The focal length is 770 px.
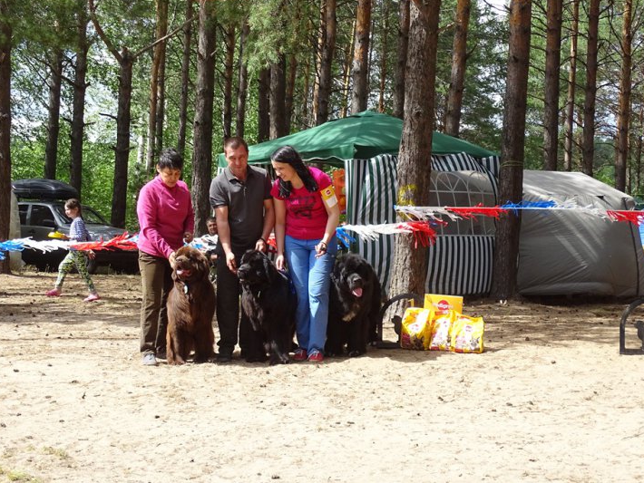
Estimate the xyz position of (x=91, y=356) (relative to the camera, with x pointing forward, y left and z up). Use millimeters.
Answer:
(6637, 1996, -996)

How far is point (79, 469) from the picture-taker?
12.1ft

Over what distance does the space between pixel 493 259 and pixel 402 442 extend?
7.82 m

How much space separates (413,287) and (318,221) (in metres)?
2.40

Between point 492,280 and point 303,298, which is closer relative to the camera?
point 303,298

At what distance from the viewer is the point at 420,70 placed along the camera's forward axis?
27.6 ft

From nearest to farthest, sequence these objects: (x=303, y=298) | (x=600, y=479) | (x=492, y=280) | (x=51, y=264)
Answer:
(x=600, y=479), (x=303, y=298), (x=492, y=280), (x=51, y=264)

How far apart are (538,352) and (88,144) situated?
125 ft

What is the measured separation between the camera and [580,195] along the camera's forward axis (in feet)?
40.6

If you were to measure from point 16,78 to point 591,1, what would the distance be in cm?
2381

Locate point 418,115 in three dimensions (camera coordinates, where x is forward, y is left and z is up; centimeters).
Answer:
(842, -106, 139)

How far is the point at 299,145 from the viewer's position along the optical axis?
1143 cm

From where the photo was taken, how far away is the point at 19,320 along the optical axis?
28.9 feet

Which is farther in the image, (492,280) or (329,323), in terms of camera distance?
(492,280)

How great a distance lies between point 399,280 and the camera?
334 inches

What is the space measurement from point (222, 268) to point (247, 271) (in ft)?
1.85

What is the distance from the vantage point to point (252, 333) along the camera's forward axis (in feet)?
20.9

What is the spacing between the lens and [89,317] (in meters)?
9.30

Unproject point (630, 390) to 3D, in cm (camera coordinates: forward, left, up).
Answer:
(543, -218, -105)

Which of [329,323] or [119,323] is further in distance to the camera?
[119,323]

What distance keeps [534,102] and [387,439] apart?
1400 inches

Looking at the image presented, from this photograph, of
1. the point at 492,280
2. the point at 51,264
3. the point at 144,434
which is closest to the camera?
the point at 144,434

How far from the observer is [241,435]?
430 cm
